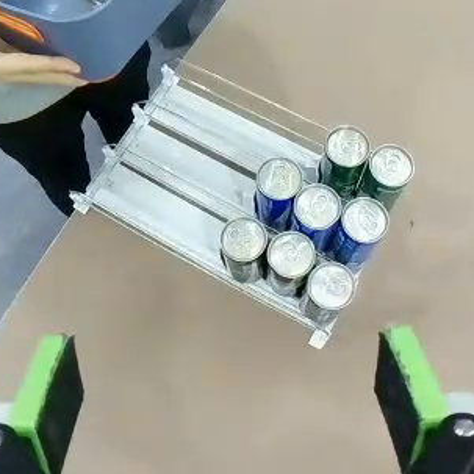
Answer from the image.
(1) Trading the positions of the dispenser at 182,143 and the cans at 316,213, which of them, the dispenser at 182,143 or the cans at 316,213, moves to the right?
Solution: the dispenser
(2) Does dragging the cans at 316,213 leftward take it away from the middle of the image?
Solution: no
